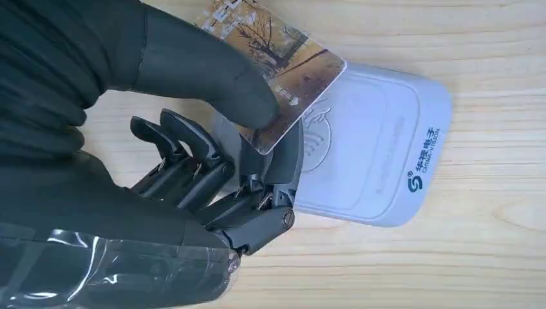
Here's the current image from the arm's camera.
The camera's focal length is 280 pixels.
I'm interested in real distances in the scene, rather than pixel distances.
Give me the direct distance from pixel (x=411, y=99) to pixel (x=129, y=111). around 18.6 cm
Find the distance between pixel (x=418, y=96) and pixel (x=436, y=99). around 1.1 cm
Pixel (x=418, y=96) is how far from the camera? around 16.6 cm
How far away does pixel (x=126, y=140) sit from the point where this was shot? around 20.0 cm
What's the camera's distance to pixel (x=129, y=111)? around 19.4 cm
